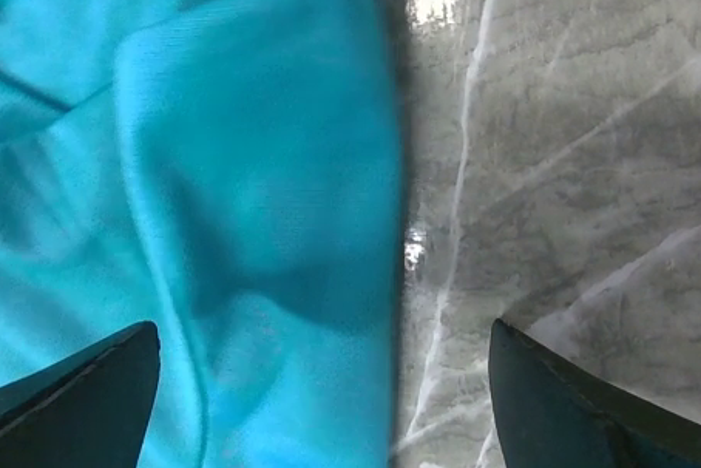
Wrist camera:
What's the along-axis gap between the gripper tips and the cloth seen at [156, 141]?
2.8 cm
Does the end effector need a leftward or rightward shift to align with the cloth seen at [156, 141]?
left
